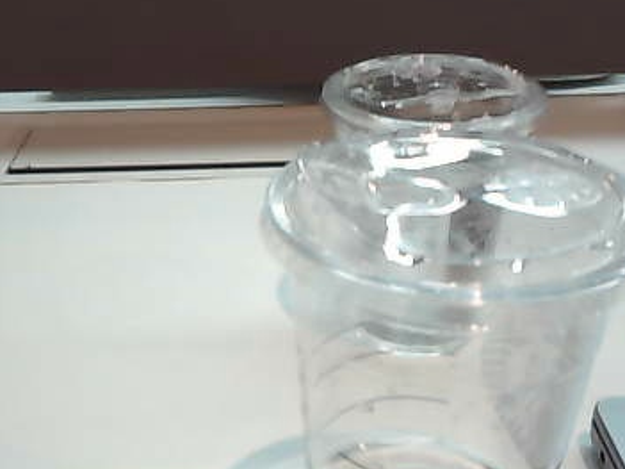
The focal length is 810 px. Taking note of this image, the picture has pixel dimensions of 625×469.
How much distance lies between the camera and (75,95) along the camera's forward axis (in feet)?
2.243

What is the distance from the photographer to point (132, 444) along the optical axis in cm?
33.7

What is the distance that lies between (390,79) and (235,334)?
14.9 centimetres

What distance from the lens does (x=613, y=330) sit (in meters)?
0.423

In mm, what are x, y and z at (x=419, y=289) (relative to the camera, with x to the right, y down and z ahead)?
(22, 11, 168)

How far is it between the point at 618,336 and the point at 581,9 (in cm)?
37.0

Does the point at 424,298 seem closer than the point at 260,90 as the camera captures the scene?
Yes

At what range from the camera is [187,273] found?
46.3 cm

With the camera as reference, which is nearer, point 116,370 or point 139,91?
point 116,370

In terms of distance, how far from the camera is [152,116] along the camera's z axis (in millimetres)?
697

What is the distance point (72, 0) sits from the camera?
0.641m

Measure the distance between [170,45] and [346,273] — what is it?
53.9cm

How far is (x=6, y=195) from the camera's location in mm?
552

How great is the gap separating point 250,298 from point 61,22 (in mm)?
339

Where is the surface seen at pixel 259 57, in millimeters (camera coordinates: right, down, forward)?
(-45, -149, 685)

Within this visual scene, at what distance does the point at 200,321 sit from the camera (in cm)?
42.0

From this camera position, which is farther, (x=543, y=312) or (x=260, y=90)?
(x=260, y=90)

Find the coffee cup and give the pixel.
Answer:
(456,402)
